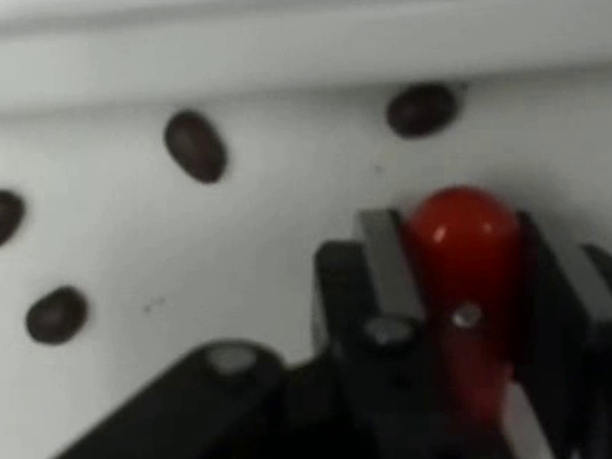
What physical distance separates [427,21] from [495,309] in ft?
0.149

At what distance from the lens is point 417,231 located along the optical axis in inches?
6.37

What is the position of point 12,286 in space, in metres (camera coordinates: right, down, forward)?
(-0.050, 0.010, 0.183)

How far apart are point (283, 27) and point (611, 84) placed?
0.054 metres

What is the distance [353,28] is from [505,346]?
0.055 meters

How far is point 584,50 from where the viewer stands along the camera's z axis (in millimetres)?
142

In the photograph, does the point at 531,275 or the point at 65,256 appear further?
the point at 65,256

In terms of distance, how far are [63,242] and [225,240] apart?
0.027 metres

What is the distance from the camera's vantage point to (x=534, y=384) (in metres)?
0.161

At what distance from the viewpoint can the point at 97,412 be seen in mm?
190

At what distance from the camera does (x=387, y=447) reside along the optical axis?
0.102m

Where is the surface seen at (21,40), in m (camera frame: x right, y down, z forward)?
(-0.039, -0.026, 0.145)

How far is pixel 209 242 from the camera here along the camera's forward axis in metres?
0.178

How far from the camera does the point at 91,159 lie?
0.174m

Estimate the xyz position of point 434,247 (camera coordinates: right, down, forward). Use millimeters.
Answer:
(19, 3, 160)

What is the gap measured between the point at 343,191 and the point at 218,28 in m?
0.041

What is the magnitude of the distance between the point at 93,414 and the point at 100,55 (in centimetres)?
7.2

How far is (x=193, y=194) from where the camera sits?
176 mm

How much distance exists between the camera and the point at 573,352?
0.143m
